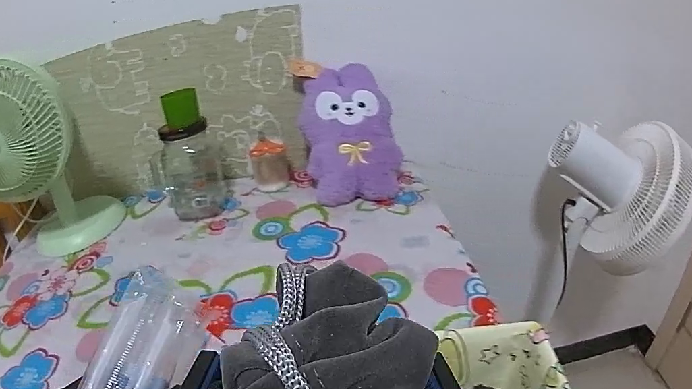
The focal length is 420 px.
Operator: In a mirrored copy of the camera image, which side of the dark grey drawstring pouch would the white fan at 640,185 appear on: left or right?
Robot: Left.
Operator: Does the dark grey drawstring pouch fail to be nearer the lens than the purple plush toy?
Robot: No.
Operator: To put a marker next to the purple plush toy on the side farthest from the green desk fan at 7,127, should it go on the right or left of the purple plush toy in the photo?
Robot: Right.
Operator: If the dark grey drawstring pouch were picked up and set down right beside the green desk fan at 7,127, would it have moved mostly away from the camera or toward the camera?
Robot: Away from the camera.
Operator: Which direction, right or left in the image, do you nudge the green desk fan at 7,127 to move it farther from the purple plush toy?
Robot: Left.
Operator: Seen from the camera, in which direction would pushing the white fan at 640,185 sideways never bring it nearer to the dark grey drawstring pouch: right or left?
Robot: Right.
